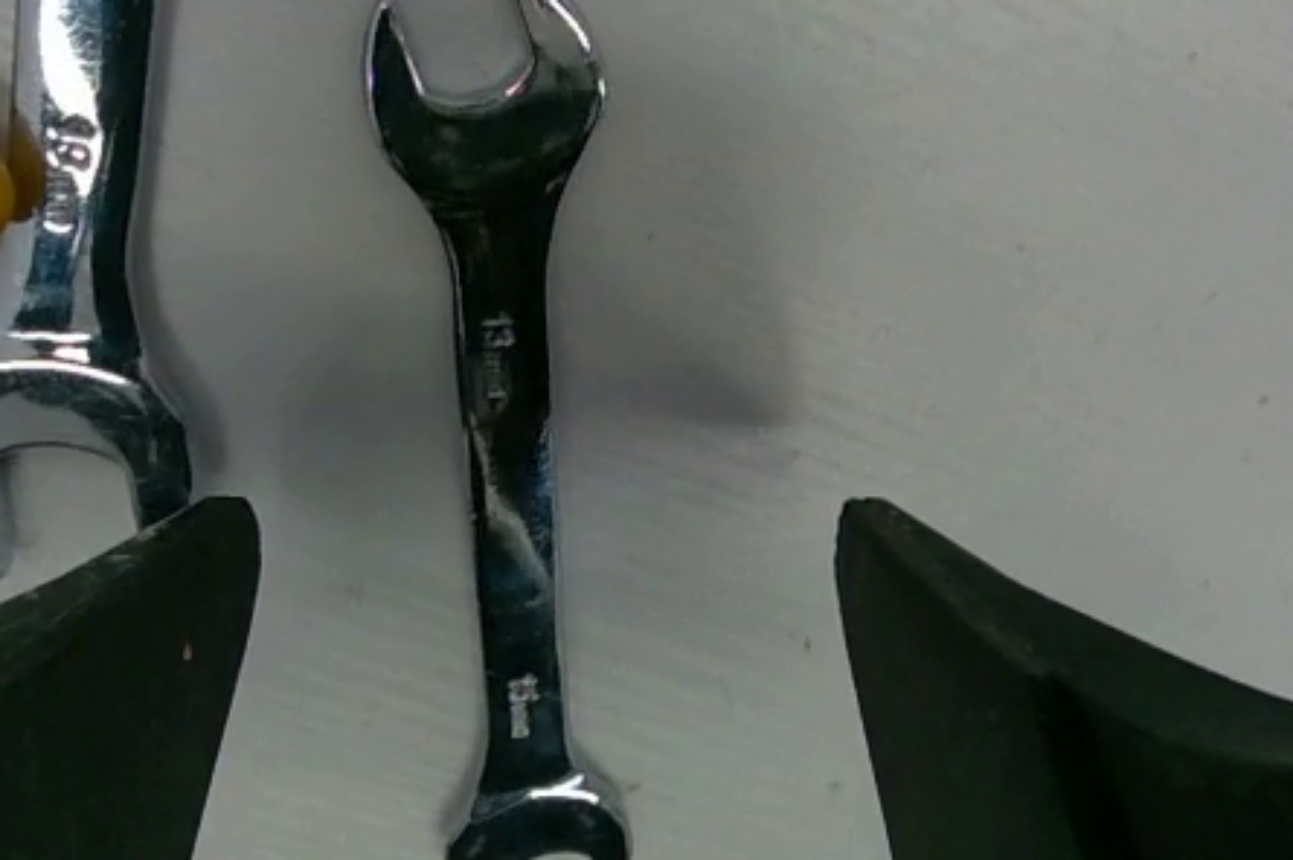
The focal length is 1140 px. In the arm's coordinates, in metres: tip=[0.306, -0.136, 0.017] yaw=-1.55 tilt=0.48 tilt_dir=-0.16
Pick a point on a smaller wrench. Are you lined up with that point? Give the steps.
Smaller wrench: at (507, 440)
Going straight down, the gripper lands at: (536, 475)
Offset right in the image ≈ -0.004 m
Offset up in the image ≈ 0.006 m
Image right, in the arm's axes = (cos(yaw), sin(yaw)) = (cos(-1.55), sin(-1.55)) = (0.021, -1.000)
Image up, in the arm's axes = (-sin(yaw), cos(yaw)) = (1.000, 0.021)
Move = offset right * image right + offset up * image up = -0.004 * (0.021, -1.000) + 0.006 * (1.000, 0.021) = (0.006, 0.004) m
Goal = tip + move = (0.306, -0.136) + (0.006, 0.004) = (0.312, -0.132) m
Distance to move = sqrt(0.006^2 + 0.004^2) = 0.007 m
Lined up (within 0.02 m)? 0.007 < 0.02, so yes
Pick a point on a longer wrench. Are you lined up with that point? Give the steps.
Longer wrench: at (82, 120)
Going straight down, the gripper lands at: (536, 475)
Offset right in the image ≈ -0.053 m
Offset up in the image ≈ 0.051 m
Image right, in the arm's axes = (cos(yaw), sin(yaw)) = (cos(-1.55), sin(-1.55)) = (0.021, -1.000)
Image up, in the arm's axes = (-sin(yaw), cos(yaw)) = (1.000, 0.021)
Move = offset right * image right + offset up * image up = -0.053 * (0.021, -1.000) + 0.051 * (1.000, 0.021) = (0.050, 0.054) m
Goal = tip + move = (0.306, -0.136) + (0.050, 0.054) = (0.356, -0.082) m
Distance to move = sqrt(0.050^2 + 0.054^2) = 0.074 m
Lined up (within 0.02 m)? 0.074 >= 0.02, so no
